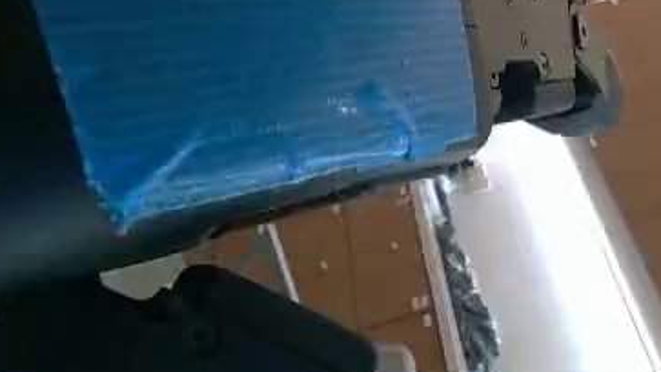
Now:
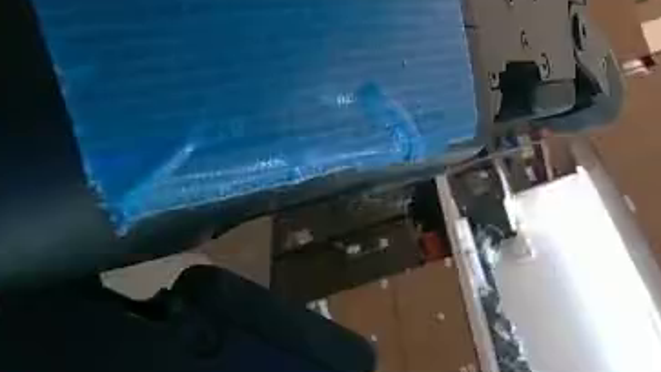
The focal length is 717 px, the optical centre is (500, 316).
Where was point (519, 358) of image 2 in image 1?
[472, 291]
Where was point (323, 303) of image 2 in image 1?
[273, 233]
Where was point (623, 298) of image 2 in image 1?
[579, 234]
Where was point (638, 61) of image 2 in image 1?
out of view
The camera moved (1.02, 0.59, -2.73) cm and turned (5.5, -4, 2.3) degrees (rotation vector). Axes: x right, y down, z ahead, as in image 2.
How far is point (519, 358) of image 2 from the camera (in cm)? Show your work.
Same point in image 1: (472, 291)
Lens distortion: small
Without the rotation = (472, 291) rotated by (-5.5, 4, -2.3) degrees = (523, 360)
Disparity in x = 523 - 519 = 4 px, too small to triangulate
Depth by eye ≈ 288.7 cm
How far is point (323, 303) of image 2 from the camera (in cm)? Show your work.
Same point in image 1: (273, 233)
Lens distortion: small
Without the rotation = (273, 233) rotated by (-5.5, 4, -2.3) degrees = (326, 311)
Disparity in y = 311 - 303 = 8 px, too small to triangulate
Depth by eye ≈ 288.8 cm
